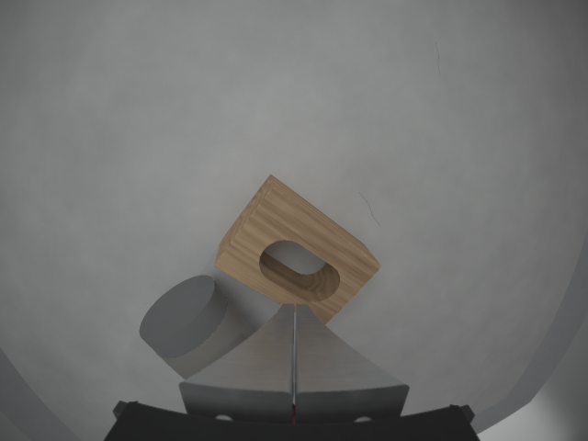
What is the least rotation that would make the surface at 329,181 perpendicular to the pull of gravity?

0°.

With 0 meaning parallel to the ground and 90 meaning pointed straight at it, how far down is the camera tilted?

68°.

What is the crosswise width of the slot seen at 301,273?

3 centimeters.

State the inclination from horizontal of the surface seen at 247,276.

0°.

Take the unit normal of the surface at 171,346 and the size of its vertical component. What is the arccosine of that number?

0°.

